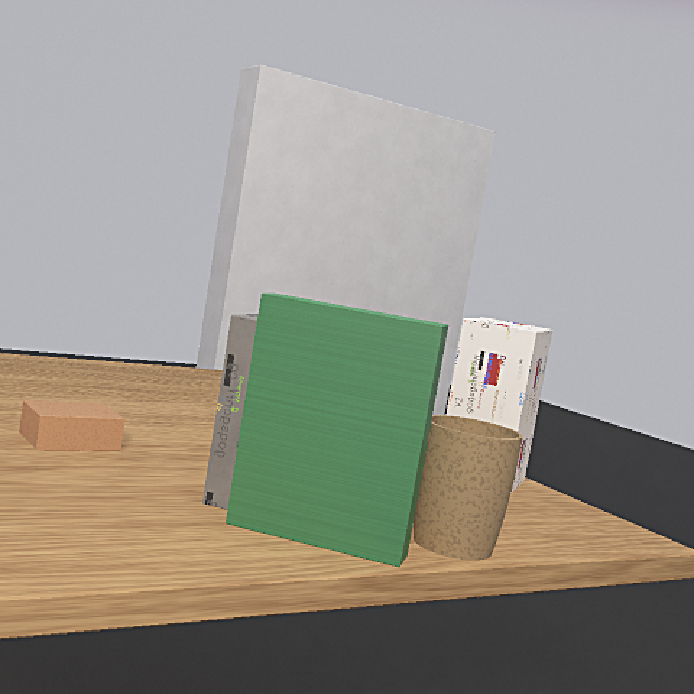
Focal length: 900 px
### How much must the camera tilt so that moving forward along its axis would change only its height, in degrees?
84

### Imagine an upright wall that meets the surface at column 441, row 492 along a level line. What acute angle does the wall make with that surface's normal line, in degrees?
86

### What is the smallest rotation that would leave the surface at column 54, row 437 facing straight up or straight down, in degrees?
90

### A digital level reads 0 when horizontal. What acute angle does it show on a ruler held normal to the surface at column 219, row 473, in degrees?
0

